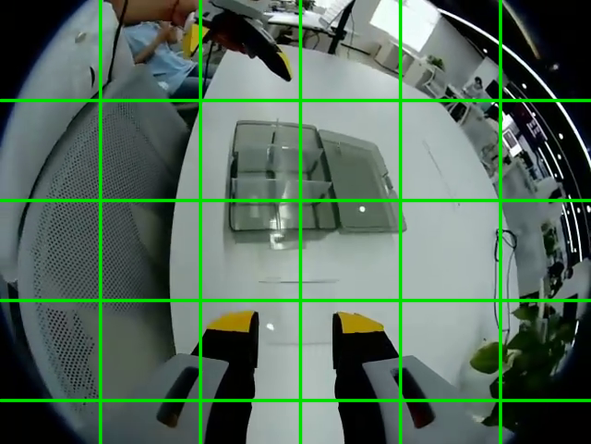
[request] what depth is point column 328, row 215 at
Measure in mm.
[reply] About 231 mm
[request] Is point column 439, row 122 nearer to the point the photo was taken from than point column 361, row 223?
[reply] No
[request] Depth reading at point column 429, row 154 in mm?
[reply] About 417 mm
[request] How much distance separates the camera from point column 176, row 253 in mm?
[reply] About 195 mm
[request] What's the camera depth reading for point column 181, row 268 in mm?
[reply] About 191 mm
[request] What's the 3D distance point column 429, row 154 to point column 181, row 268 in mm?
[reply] About 597 mm
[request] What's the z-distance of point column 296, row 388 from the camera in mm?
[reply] About 168 mm
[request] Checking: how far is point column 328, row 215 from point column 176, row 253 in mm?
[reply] About 186 mm
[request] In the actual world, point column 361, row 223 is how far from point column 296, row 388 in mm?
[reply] About 219 mm
